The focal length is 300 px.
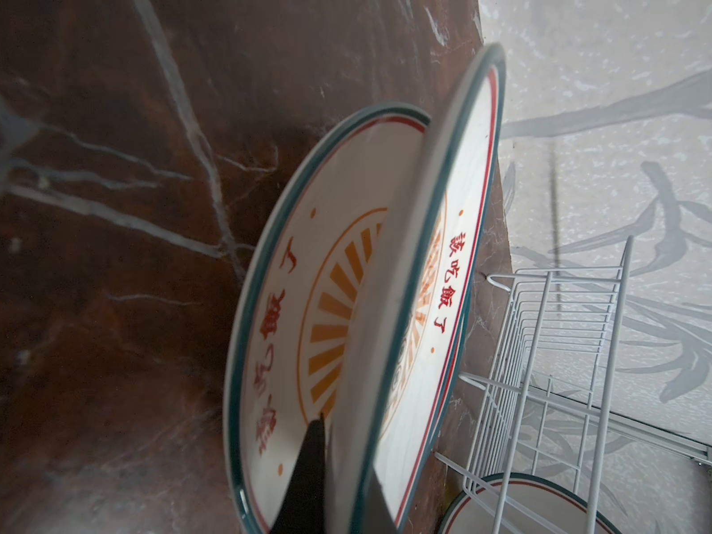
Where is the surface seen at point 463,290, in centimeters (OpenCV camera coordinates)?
(7.7, 1.6, 22.4)

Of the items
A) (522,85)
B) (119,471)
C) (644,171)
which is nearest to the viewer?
(119,471)

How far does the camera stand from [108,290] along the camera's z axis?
0.072 metres

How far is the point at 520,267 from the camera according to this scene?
1.734 feet

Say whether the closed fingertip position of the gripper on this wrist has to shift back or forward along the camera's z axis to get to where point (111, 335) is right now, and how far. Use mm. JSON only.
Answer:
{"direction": "back", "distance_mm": 22}

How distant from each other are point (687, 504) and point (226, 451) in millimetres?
1079

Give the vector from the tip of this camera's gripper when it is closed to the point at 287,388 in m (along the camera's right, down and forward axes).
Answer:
(-0.019, -0.008, 0.014)

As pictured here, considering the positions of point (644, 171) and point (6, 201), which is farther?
point (644, 171)

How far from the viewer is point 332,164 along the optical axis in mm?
100

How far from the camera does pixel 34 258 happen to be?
0.060 m

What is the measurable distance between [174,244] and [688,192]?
0.471 m

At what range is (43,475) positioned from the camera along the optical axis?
0.066 meters

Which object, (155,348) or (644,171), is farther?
(644,171)

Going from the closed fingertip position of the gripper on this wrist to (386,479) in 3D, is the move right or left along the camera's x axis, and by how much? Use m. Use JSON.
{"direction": "right", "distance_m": 0.023}

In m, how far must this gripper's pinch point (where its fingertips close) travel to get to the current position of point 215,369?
0.045

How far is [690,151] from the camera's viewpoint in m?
0.304

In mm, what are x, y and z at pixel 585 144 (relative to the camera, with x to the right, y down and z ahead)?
(243, -122, 337)

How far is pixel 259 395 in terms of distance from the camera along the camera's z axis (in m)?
0.094

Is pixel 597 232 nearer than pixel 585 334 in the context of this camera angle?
Yes

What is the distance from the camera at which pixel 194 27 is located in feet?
0.264

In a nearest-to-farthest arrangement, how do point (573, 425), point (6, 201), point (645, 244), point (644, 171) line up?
point (6, 201) < point (644, 171) < point (645, 244) < point (573, 425)

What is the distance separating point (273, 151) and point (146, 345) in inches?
2.82

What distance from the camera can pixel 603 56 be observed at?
27.4cm

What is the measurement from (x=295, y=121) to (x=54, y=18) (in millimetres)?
68

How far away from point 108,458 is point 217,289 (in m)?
0.050

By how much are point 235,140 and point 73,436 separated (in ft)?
0.286

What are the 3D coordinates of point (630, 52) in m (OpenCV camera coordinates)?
(0.227, -0.167, 0.265)
